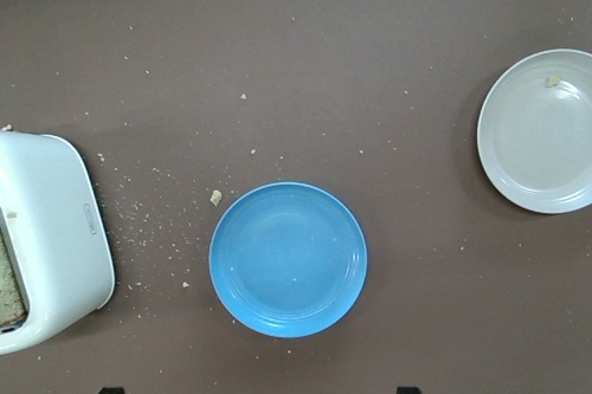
The toaster at <31, 176> needs to end up where the blue plate at <289, 249> is; how far left/right, up/down and forward/back should it go by the camera's axes?
[a] right: 25.6 cm, up: 7.9 cm, forward: 13.7 cm [b] right: 25.6 cm, down: 7.9 cm, forward: 13.7 cm [c] left: 25.6 cm, down: 7.9 cm, forward: 13.7 cm [d] left: 25.6 cm, up: 7.9 cm, forward: 13.7 cm
[b]
In terms of width, is the blue plate at <289, 249> larger than 10 cm?
[a] No [b] Yes
[b]
